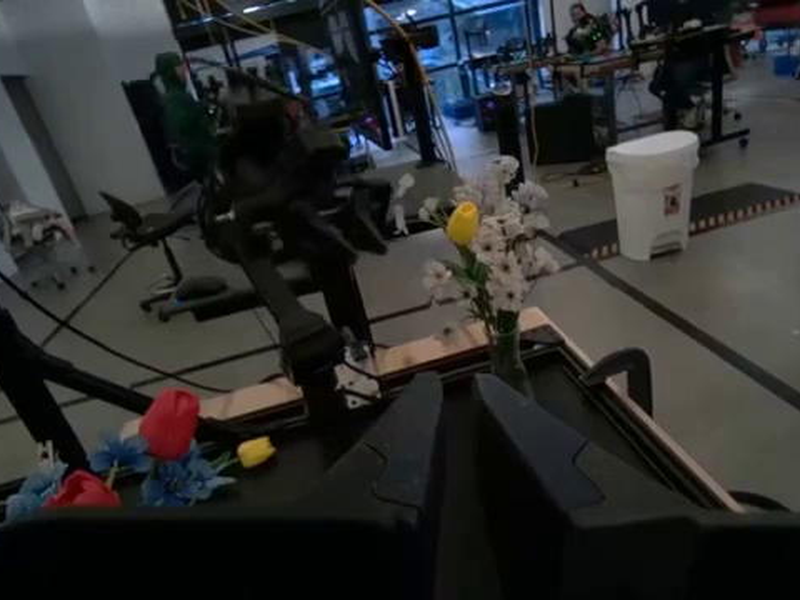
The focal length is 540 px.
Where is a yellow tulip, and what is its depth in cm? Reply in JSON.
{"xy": [464, 222], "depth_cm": 53.8}
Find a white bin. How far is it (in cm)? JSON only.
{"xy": [654, 160], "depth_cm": 268.5}
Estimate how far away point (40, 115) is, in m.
5.389
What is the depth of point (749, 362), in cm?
201.8
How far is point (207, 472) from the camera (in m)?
0.378
